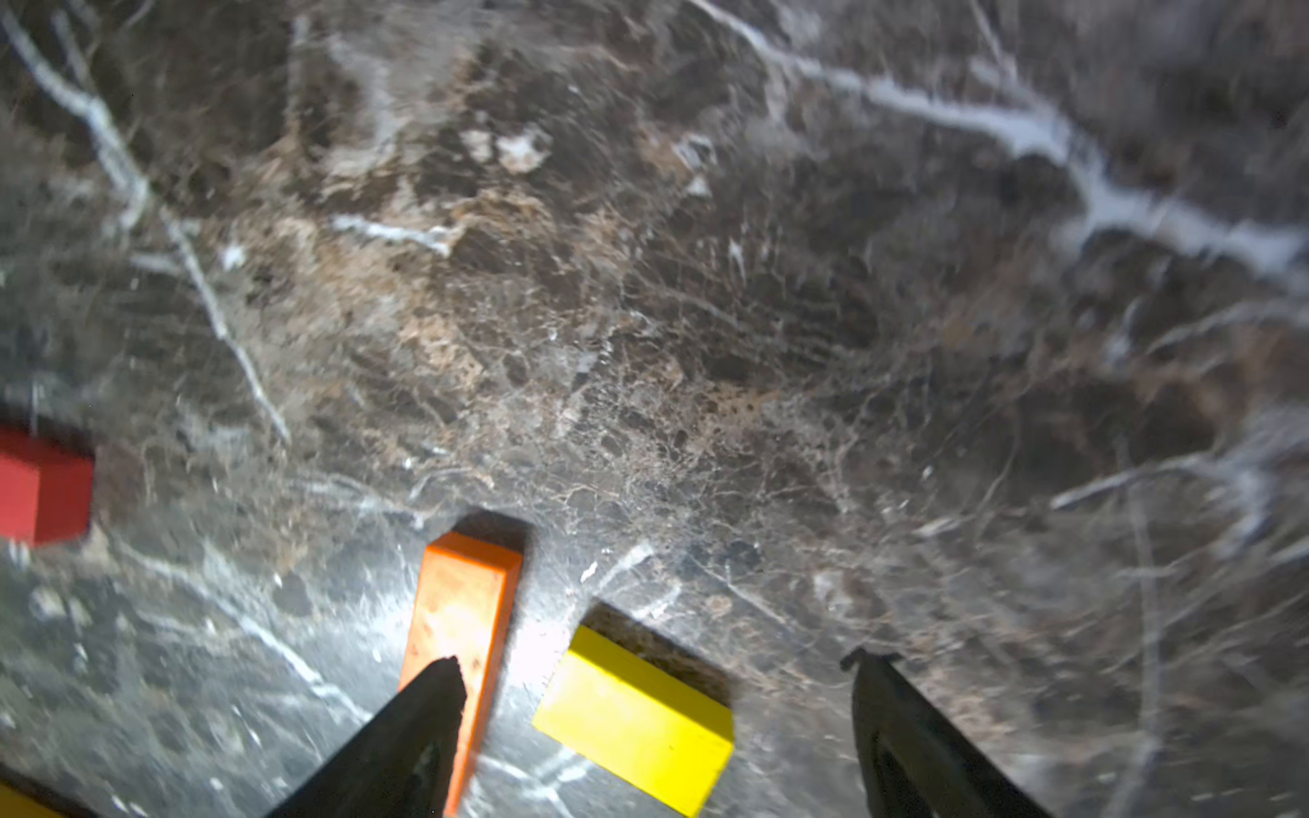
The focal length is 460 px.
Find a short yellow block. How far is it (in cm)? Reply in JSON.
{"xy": [635, 722], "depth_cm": 14.8}
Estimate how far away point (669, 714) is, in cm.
14.7
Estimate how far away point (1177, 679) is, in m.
0.142
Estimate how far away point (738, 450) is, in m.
0.149
